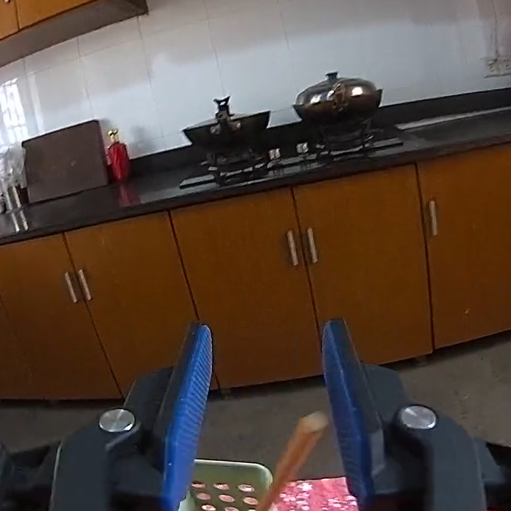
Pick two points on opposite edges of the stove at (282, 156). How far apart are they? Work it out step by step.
Physical size: about 80.9 cm
Edges: (182, 180), (397, 129)
Size in pixels = sqrt((397 - 182)^2 + (180 - 129)^2) = 221 px
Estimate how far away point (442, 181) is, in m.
1.303
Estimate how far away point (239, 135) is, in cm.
148.1
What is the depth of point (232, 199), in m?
1.349
